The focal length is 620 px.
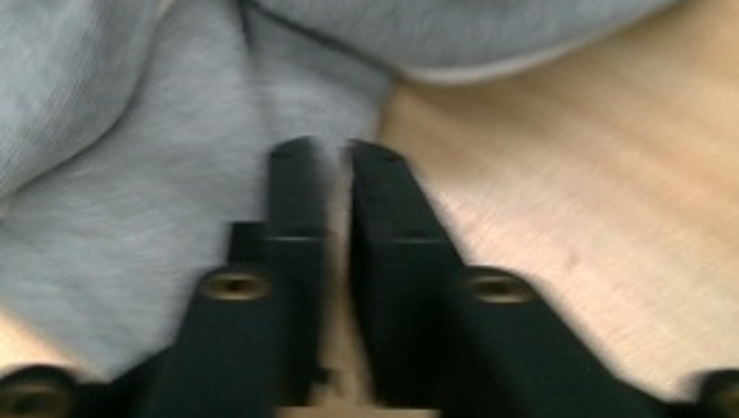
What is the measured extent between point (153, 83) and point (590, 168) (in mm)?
91

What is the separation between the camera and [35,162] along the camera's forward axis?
0.103 metres

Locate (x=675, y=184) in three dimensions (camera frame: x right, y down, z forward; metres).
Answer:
(0.062, -0.005, 0.135)

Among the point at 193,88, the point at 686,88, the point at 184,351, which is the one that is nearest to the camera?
the point at 184,351

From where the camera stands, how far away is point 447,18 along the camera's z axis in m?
0.111

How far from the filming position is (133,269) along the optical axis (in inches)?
4.06

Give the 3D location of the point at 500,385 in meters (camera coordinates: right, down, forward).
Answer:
(0.012, 0.016, 0.060)

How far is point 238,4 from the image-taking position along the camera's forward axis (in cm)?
12.5

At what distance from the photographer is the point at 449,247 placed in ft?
0.263

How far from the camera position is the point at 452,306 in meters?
0.072

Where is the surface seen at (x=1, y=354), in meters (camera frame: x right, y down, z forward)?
(-0.063, 0.025, 0.098)

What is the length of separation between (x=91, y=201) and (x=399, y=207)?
5.9 centimetres

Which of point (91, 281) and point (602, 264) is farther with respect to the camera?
point (602, 264)

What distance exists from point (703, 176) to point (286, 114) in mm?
87

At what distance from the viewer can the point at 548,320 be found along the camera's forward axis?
6.9 cm

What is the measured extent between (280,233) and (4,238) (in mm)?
55

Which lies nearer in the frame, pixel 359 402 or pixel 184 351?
pixel 184 351

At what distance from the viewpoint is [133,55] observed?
0.117m

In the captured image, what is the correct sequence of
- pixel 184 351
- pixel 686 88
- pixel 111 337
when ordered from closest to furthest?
pixel 184 351, pixel 111 337, pixel 686 88

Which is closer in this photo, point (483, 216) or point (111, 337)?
point (111, 337)

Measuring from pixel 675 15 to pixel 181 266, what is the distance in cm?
12.3

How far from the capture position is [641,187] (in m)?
0.133
